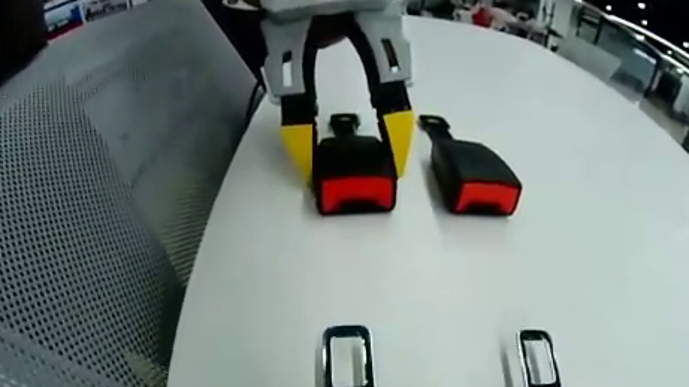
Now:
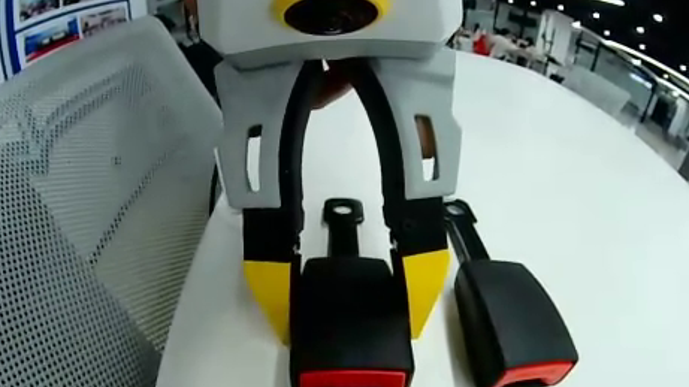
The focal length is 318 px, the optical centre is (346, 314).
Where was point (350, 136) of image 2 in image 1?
[352, 81]
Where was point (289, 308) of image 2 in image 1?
[311, 158]
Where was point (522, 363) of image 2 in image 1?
[475, 179]
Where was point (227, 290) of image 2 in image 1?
[263, 166]
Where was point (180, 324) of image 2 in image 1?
[226, 187]
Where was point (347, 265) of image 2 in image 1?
[348, 140]
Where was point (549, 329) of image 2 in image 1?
[497, 170]
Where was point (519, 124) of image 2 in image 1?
[502, 77]
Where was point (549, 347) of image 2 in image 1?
[497, 177]
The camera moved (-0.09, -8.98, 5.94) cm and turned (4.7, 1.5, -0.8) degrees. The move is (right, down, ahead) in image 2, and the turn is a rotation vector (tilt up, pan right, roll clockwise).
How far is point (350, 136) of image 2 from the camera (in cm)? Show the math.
Match in image 1: (352, 81)
Lens distortion: too large to triangulate
Depth by eye ≈ 31.7 cm
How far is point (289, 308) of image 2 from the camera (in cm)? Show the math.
Match in image 1: (311, 158)
Lens distortion: too large to triangulate
Depth by eye ≈ 15.0 cm
